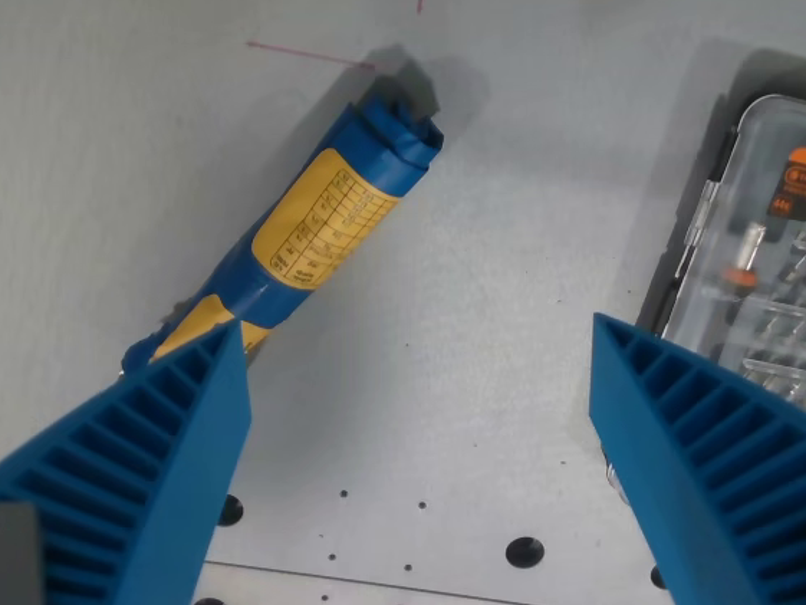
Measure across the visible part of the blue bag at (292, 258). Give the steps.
Physical size ≈ 3.1 cm
Opposite edges: (256, 225), (321, 284)
Apparent size = √((321 − 256)² + (284 − 225)²) = 88 px
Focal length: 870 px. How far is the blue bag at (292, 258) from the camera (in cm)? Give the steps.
Depth = focal length × physical size / apparent size = 870 × 3.1 / 88 = 30.6 cm
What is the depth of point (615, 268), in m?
0.349
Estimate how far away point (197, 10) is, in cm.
30.4
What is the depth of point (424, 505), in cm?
40.0
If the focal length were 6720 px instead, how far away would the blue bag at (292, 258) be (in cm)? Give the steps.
Depth = focal length × physical size / apparent size = 6720 × 3.1 / 88 = 236.7 cm
